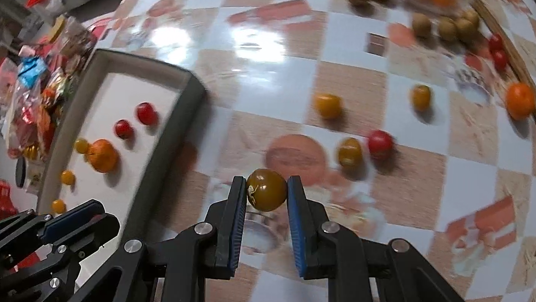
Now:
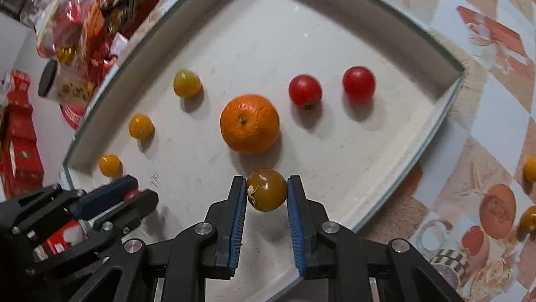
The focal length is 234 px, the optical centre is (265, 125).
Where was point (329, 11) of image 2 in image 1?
[140, 74]
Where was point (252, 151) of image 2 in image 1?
[102, 168]
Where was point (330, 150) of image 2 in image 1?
[142, 157]
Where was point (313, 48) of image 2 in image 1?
[132, 101]
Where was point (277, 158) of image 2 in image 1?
[121, 171]
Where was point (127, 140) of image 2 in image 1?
[66, 189]
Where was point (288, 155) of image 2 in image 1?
[125, 167]
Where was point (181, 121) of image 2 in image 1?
[85, 168]
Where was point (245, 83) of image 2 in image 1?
[106, 135]
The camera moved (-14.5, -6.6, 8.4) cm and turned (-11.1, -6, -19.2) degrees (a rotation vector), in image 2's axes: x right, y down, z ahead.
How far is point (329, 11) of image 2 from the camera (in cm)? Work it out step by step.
Match in image 1: (140, 74)
Lens distortion: too large to triangulate
Depth ≈ 16.9 cm
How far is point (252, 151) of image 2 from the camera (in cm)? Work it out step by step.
Match in image 1: (102, 168)
Lens distortion: too large to triangulate
Depth ≈ 13.9 cm
